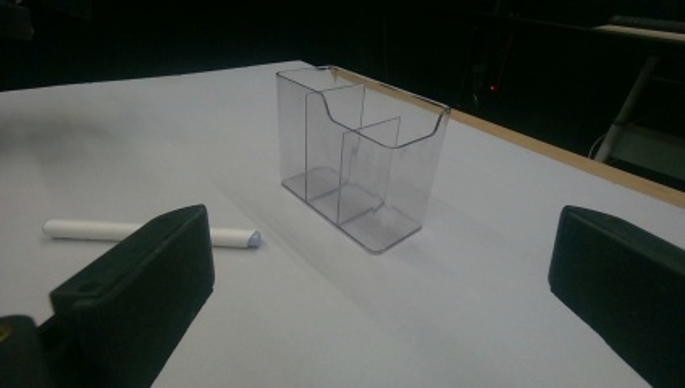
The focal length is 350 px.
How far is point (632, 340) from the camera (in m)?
0.068
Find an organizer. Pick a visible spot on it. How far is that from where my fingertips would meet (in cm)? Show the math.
Where the fingertips would meet: at (369, 214), depth ≈ 11.2 cm
Organizer: at (356, 189), depth ≈ 24.8 cm
Forward = object depth - fingertip depth = 24.8 - 11.2 = 13.6 cm
Right of the fingertips ≈ 0.1 cm
Down from the fingertips ≈ -0.9 cm
Distance = sqrt(forward^2 + right^2 + down^2) = sqrt(13.6^2 + 0.1^2 + (-0.9)^2) = 13.6 cm
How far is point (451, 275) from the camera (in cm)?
24.7
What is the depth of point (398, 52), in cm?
167.2
